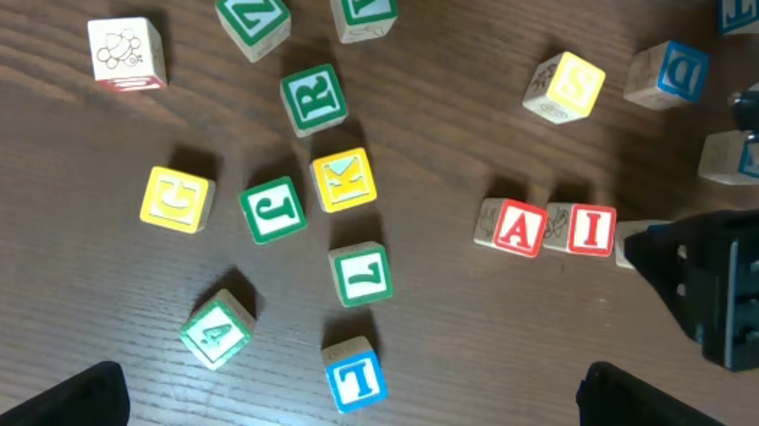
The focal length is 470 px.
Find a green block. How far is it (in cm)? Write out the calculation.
Position in the image: (270, 204)
Endpoints: (247, 219), (299, 200)
Size in the image = sqrt((299 - 247)^2 + (219 - 200)^2) = 55 px
True size ≈ 2.9 cm
Depth = focal length * true size / size in the image = 470 * 2.9 / 55 = 24.8 cm
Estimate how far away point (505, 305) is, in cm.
30.9
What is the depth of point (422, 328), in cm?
30.2
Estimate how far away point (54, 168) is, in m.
0.27
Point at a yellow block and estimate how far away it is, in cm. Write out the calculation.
Position in the image: (341, 172)
Endpoints: (317, 188), (371, 172)
Size in the image = sqrt((371 - 317)^2 + (188 - 172)^2) = 56 px
True size ≈ 3.1 cm
Depth = focal length * true size / size in the image = 470 * 3.1 / 56 = 26.0 cm
